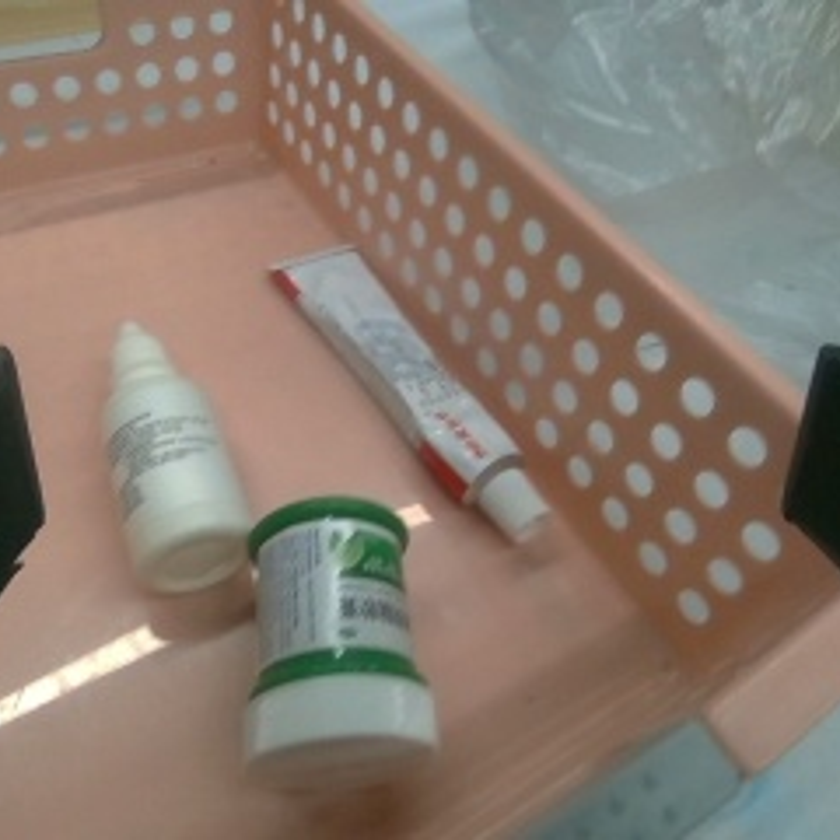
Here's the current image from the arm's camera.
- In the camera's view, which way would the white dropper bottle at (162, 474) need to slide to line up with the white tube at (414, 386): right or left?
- Right
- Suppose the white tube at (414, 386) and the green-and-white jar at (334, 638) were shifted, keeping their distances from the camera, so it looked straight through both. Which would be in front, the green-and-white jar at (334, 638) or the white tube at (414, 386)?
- The green-and-white jar
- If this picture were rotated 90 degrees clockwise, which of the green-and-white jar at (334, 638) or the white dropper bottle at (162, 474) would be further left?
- The green-and-white jar
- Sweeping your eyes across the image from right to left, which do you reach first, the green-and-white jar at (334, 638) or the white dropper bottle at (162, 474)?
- The green-and-white jar
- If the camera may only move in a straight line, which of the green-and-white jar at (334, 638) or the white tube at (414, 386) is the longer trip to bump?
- The white tube
